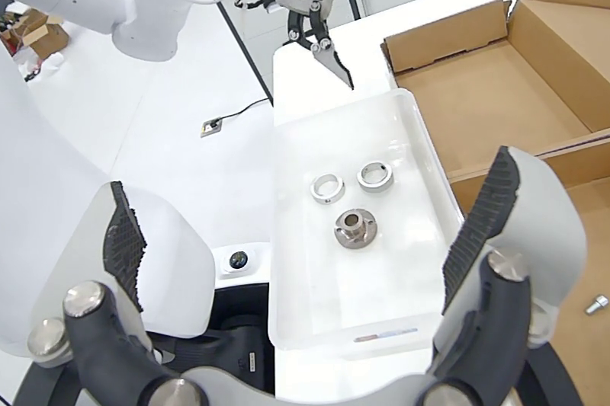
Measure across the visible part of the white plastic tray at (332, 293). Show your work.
Real size ≈ 31.4 cm
Opposite edges: (362, 355), (370, 98)
Size in the image = √((370 − 362)² + (355 − 98)²) = 257 px
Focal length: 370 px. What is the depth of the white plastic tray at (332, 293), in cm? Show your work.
Depth = focal length × real size ÷ size in the image = 370 × 31.4 ÷ 257 = 45.2 cm
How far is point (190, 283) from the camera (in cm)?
48.3
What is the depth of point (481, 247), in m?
0.085
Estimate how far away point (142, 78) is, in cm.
285.4
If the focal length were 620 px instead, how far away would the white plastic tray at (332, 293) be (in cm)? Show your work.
Depth = focal length × real size ÷ size in the image = 620 × 31.4 ÷ 257 = 75.8 cm
